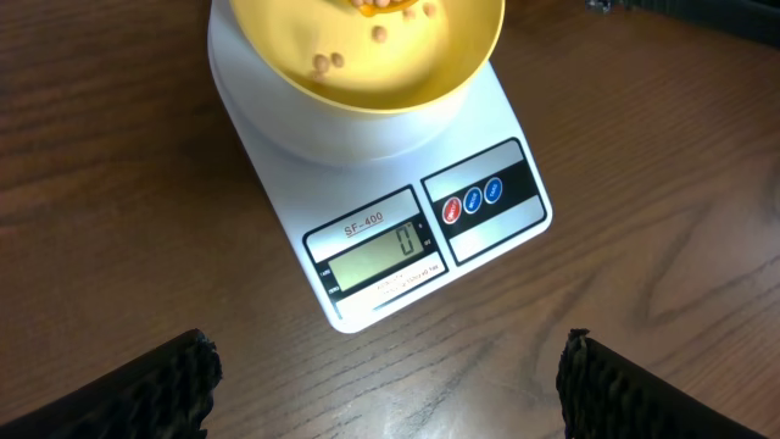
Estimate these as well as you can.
estimated width of the display = 0.7 in.
the white scale camera range = 8.9 in.
the display overall length = 2.0 in.
